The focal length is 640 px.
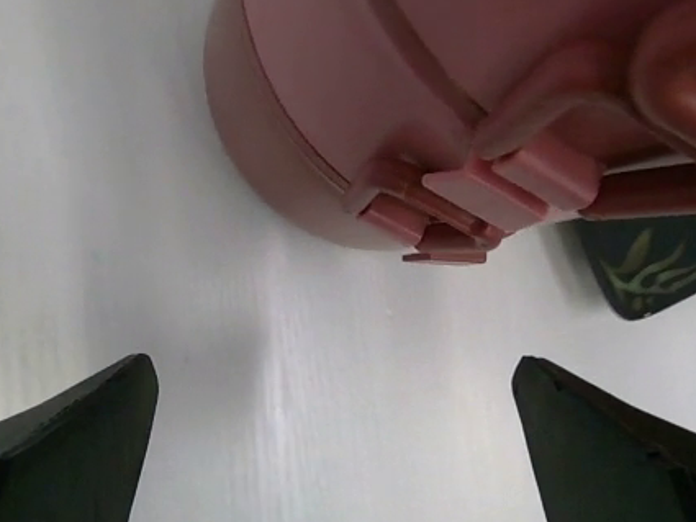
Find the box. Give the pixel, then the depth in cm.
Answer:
(477, 27), 9.6 cm

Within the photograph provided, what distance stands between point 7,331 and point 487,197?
19.4cm

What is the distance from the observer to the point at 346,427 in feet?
0.908

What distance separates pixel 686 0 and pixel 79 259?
0.226 metres

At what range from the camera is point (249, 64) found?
18.1 cm

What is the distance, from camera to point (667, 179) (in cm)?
10.8

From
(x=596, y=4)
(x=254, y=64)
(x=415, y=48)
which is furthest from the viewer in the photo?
(x=254, y=64)

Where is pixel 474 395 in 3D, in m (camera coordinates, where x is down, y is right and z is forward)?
(0.064, 0.060, 0.299)

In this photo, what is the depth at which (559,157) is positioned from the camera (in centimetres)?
10.5

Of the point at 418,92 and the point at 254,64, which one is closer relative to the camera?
the point at 418,92

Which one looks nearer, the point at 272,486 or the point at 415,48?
the point at 415,48

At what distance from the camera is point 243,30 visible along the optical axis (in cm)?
17.6

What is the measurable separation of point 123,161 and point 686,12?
22.4 centimetres

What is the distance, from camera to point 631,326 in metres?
0.334

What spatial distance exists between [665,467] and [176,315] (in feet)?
0.674

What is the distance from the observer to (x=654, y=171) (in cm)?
10.9

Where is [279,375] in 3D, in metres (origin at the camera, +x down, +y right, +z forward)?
(0.049, -0.029, 0.268)

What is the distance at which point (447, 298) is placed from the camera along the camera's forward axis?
298 mm
